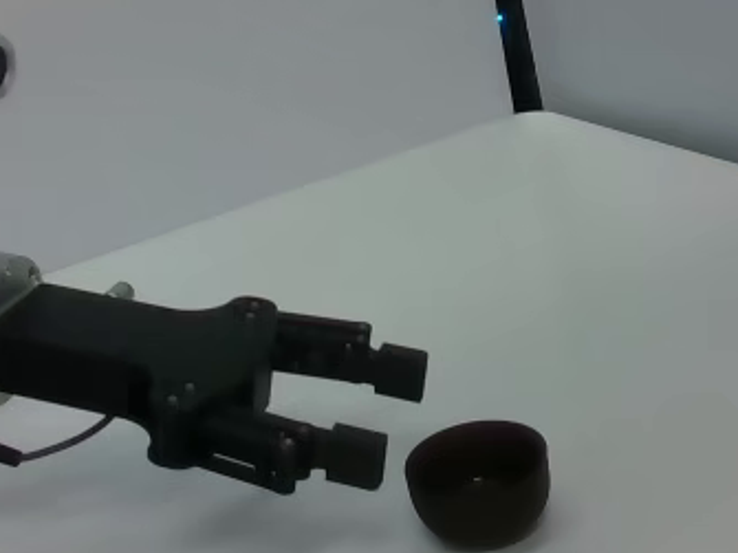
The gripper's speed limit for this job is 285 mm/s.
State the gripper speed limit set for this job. The gripper speed limit is 285 mm/s.
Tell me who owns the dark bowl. Can't tell from the photo.
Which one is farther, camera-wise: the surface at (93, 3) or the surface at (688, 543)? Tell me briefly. It's the surface at (93, 3).
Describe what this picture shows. A black two-fingered robot gripper reaches in from the left toward a small dark bowl on a white table.
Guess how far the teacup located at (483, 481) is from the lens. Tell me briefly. About 49.7 centimeters from the camera.
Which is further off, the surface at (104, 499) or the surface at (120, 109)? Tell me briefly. The surface at (120, 109) sits farther back.
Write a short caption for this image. Robot gripper approaching a dark bowl
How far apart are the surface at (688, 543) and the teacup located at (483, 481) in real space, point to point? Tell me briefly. About 7.8 centimeters apart.
